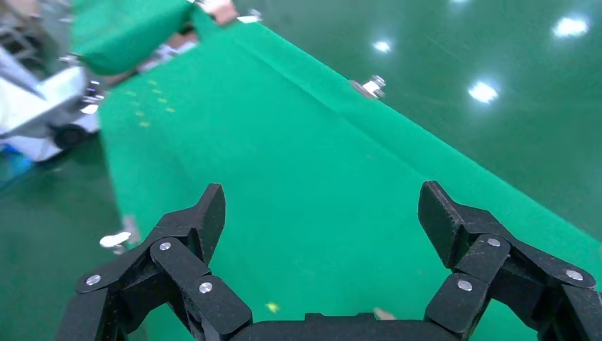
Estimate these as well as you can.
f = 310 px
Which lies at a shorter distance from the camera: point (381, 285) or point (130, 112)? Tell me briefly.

Closer: point (381, 285)

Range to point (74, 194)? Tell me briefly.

Approximately 161.9 cm.

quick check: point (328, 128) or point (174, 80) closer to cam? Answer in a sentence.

Point (328, 128) sits closer.

